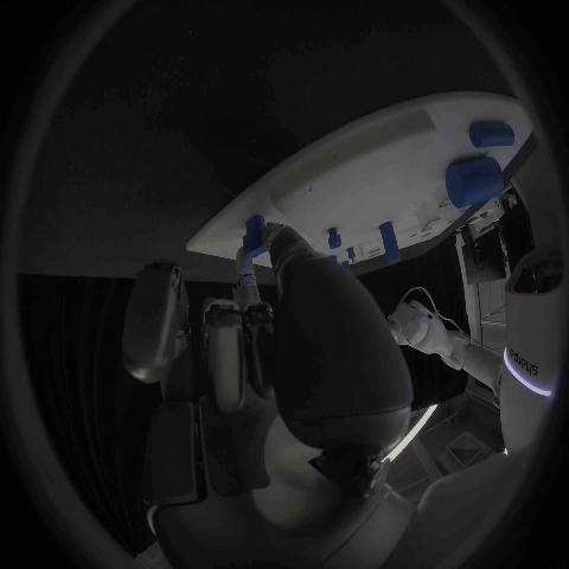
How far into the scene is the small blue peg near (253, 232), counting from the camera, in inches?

Roughly 5.1 inches.

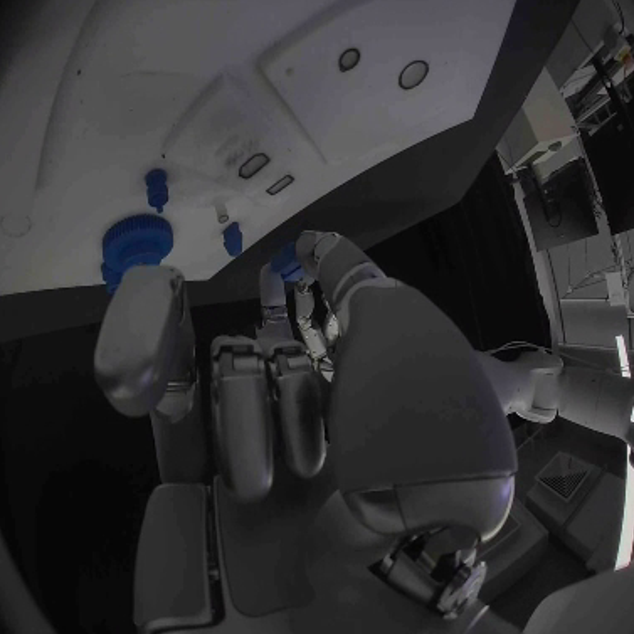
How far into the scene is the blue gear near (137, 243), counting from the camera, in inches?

Roughly 5.5 inches.

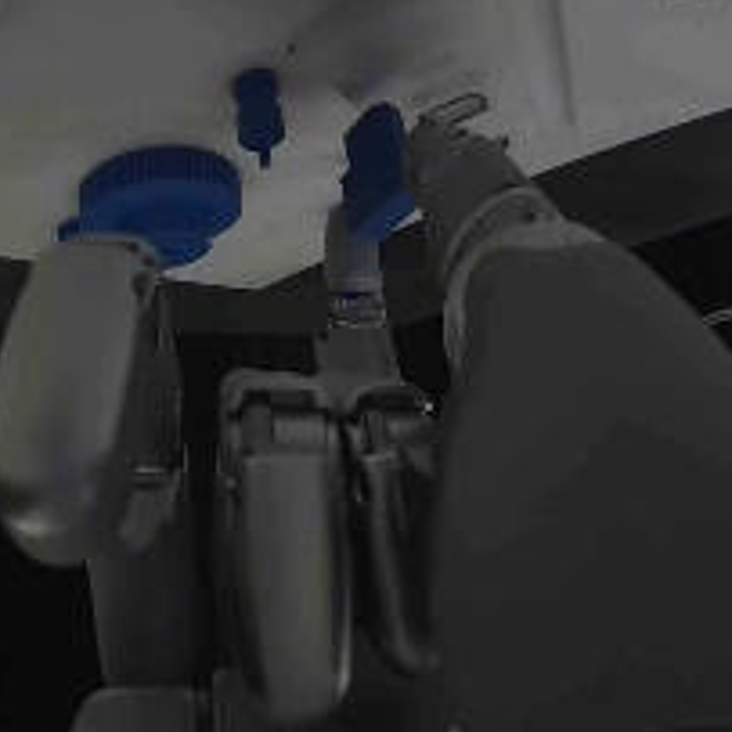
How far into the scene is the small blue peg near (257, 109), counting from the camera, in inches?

Roughly 5.1 inches.

